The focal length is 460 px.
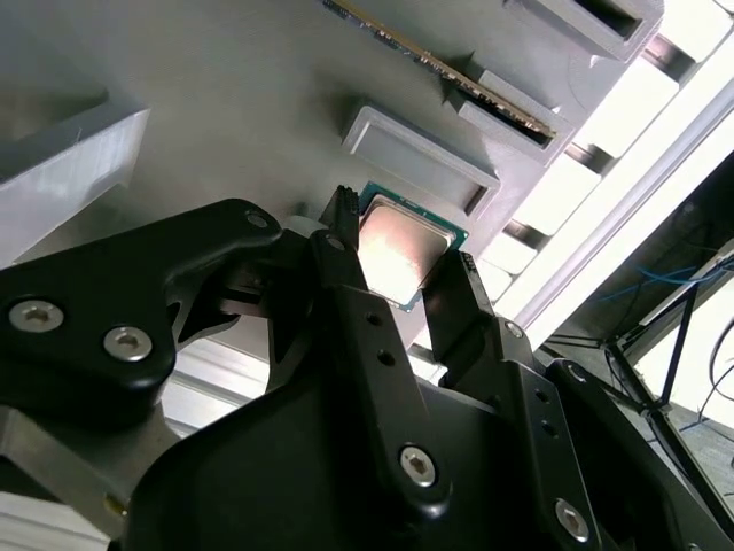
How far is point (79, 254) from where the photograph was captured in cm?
7.6

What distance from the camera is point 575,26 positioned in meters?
0.127

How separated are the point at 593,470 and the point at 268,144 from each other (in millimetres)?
145

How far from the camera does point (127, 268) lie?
0.077m

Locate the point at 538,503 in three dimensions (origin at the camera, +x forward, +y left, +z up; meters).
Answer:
(0.068, -0.026, -0.035)

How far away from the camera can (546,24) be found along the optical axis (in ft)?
0.479

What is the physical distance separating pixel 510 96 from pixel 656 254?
124.0 cm

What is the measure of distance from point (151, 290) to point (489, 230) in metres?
0.144

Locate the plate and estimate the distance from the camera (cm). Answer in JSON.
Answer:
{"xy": [229, 92], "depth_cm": 16.1}

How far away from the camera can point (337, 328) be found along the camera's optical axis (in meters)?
0.084

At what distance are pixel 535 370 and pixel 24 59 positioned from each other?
0.193 metres

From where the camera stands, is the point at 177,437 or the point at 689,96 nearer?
the point at 177,437

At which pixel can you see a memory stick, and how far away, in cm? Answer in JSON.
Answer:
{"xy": [449, 75], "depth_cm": 13.6}

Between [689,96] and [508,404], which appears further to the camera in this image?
[689,96]

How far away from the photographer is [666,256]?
1159mm

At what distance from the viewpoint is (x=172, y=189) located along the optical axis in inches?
7.13

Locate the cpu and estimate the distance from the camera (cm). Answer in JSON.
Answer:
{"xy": [403, 247], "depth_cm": 15.1}

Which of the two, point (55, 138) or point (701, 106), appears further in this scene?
point (701, 106)

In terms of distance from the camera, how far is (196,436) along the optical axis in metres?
0.062

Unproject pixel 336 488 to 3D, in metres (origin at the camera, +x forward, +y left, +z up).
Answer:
(0.062, 0.004, -0.030)
